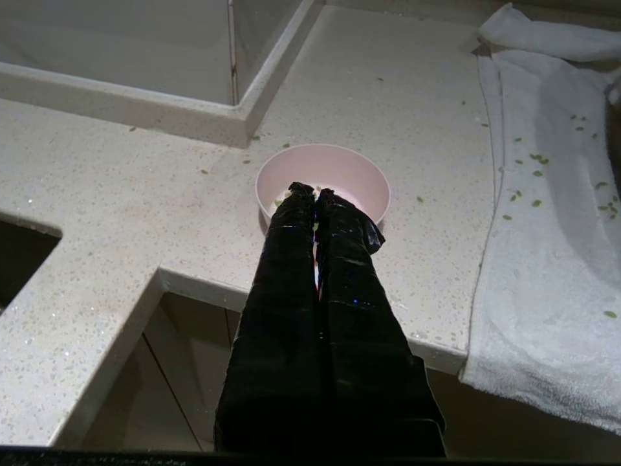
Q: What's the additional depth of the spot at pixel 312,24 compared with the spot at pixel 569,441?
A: About 28.3 cm.
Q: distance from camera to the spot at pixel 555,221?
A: About 43.6 cm.
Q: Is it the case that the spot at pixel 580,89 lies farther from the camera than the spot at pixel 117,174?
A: Yes.
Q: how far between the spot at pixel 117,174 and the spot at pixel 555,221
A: About 44.5 cm.
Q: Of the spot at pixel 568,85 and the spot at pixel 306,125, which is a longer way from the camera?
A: The spot at pixel 568,85.
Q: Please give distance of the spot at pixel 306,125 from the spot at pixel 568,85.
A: About 35.9 cm.
